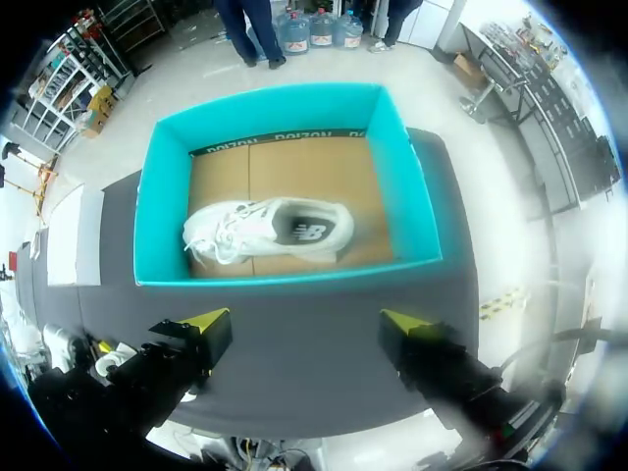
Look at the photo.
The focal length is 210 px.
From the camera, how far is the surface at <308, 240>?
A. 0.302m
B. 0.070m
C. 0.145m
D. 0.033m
A. 0.302m
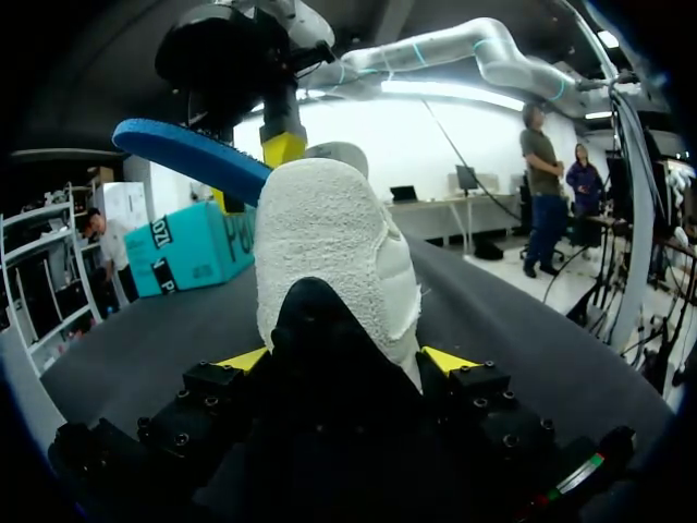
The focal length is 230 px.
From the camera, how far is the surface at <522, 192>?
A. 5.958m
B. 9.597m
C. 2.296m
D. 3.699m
C. 2.296m
